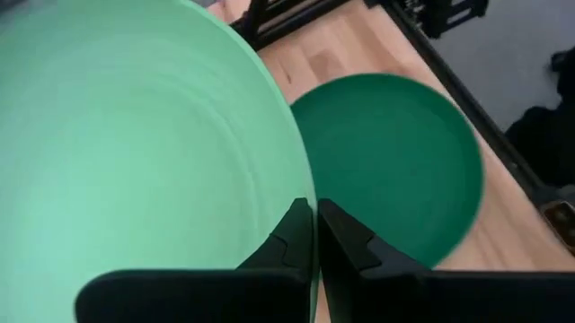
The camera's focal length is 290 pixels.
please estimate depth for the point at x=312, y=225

85mm.

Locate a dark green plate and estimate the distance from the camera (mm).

x=394, y=161, 353mm

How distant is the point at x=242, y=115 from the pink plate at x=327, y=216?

Pink plate not visible.

